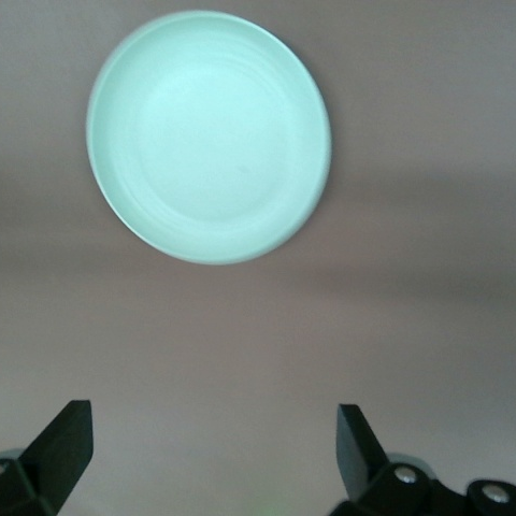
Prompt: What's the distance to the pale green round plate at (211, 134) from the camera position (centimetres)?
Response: It's 40.3 centimetres away.

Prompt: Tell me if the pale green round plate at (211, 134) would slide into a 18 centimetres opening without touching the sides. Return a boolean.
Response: False

